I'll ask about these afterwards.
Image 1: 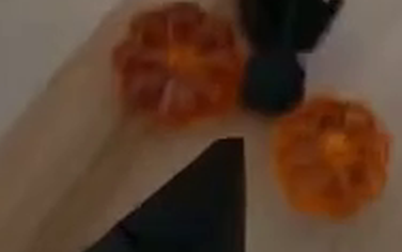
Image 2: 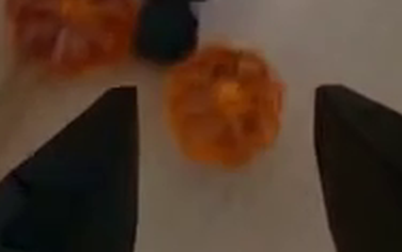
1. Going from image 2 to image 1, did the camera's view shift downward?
no
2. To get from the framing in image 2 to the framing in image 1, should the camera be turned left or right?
left
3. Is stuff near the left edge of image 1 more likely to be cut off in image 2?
yes
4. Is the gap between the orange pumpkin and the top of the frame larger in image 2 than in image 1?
no
